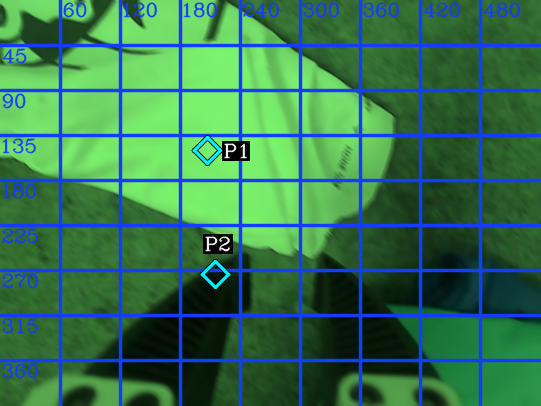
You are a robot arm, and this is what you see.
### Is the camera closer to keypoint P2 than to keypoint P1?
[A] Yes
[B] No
A

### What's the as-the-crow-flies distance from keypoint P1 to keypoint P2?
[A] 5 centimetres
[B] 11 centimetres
B

